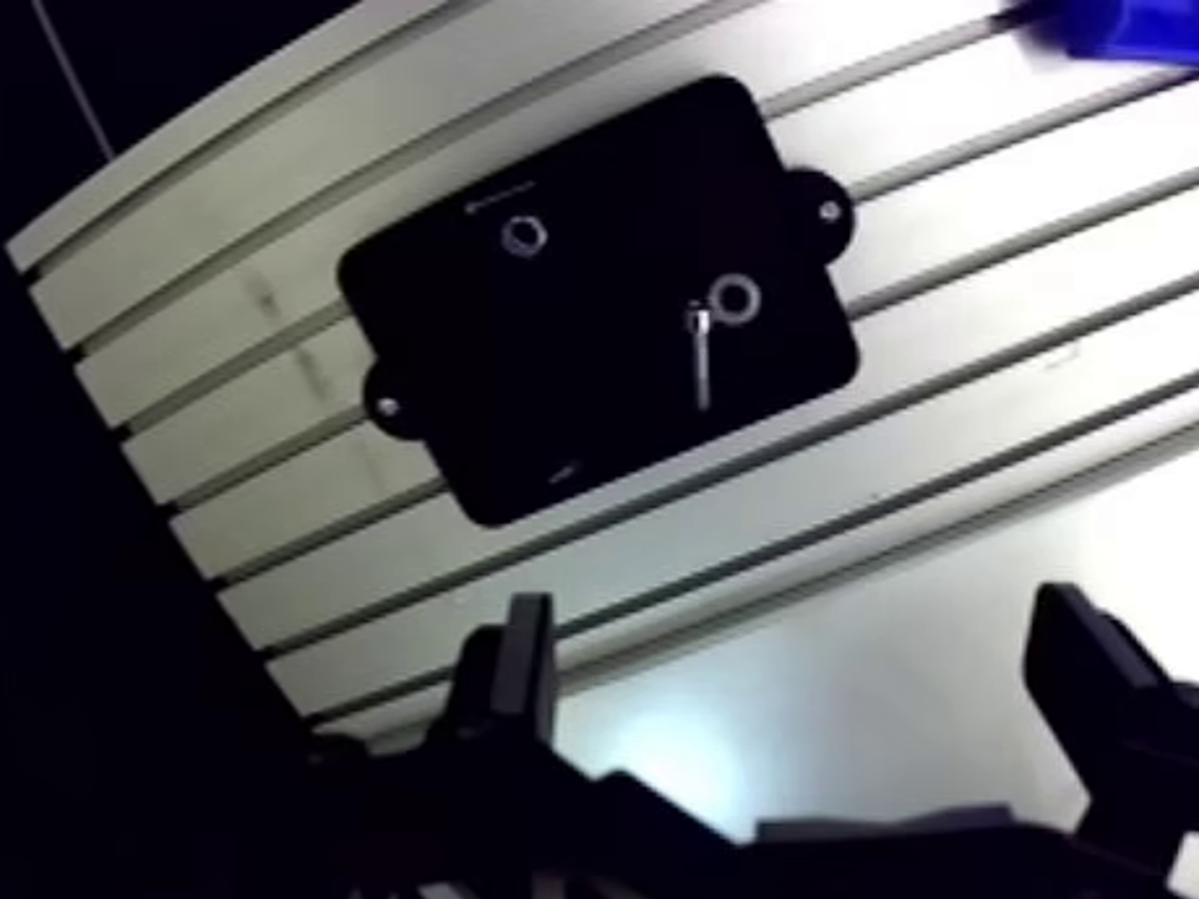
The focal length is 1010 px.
Question: camera to the small silver bolt distance pls
(in m)
Answer: Estimated at 0.444 meters.

Question: Can the hand, opened 0.065 meters, get around the black tray? Answer yes or no.
Answer: No

Question: Length of the black tray, in m?
Answer: 0.239 meters or so.

